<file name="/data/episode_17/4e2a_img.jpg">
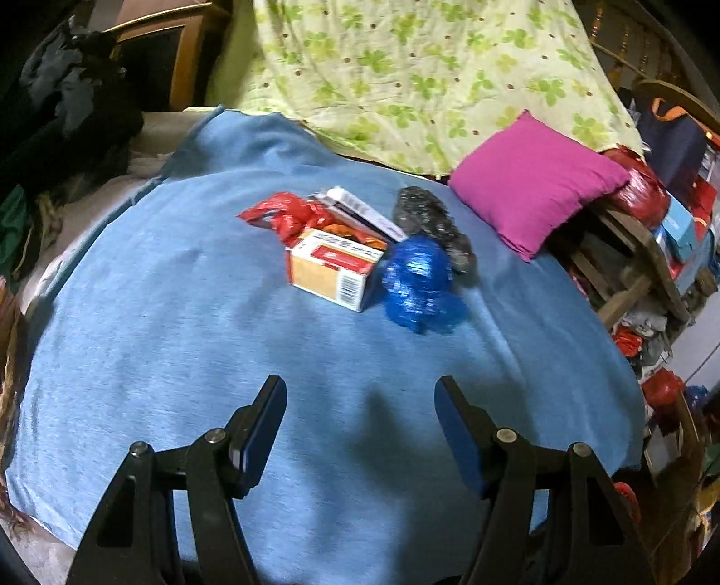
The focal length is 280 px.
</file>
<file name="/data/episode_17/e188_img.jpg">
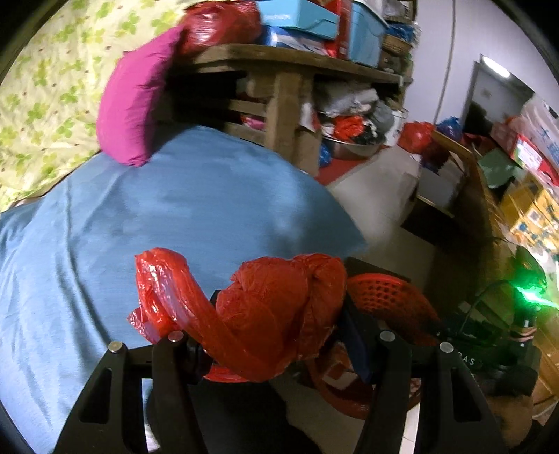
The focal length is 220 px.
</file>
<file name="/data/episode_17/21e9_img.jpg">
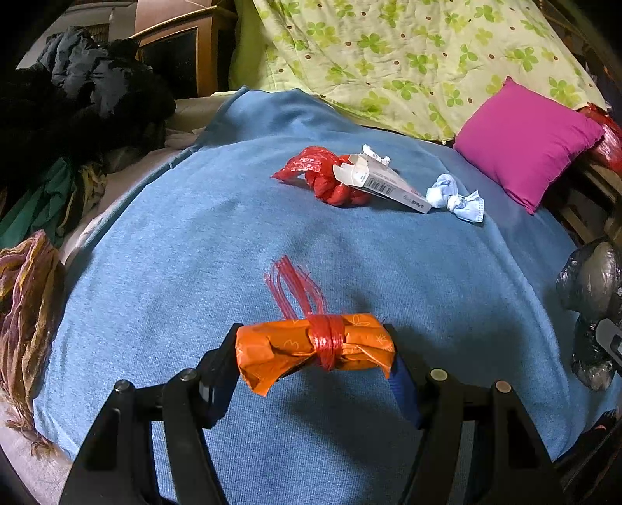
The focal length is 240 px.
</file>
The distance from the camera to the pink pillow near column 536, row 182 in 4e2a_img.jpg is 487mm.
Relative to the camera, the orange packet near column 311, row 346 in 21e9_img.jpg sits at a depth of 93mm.
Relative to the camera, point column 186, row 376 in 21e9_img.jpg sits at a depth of 72mm.
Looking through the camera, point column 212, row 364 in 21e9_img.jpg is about 80mm away.
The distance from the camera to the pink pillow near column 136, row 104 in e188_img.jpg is 337mm.
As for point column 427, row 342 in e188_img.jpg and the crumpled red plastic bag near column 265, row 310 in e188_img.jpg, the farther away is point column 427, row 342 in e188_img.jpg.
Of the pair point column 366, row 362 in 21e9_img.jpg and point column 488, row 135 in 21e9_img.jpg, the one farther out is point column 488, row 135 in 21e9_img.jpg.
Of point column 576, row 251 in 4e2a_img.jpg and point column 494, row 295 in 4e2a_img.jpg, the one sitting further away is point column 576, row 251 in 4e2a_img.jpg.
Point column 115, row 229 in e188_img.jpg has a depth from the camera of 287mm.
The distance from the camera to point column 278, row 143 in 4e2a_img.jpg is 514mm.
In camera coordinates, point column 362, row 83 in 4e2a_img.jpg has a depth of 745mm.
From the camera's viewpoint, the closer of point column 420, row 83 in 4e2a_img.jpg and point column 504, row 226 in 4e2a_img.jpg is point column 504, row 226 in 4e2a_img.jpg.
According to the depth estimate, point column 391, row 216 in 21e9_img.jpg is 258mm from the camera.
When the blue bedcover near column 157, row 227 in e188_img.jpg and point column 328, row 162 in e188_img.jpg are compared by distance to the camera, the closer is the blue bedcover near column 157, row 227 in e188_img.jpg.
